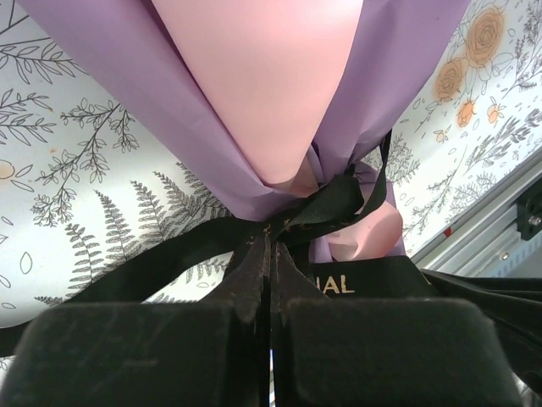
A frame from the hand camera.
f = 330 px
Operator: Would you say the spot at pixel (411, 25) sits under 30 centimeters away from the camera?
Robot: Yes
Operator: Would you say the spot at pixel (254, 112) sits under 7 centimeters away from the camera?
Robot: No
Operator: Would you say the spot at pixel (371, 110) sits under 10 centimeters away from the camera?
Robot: No
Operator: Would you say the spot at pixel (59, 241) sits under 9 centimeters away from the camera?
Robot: No
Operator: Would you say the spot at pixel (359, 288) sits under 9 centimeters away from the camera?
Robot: No
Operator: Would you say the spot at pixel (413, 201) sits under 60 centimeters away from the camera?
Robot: Yes
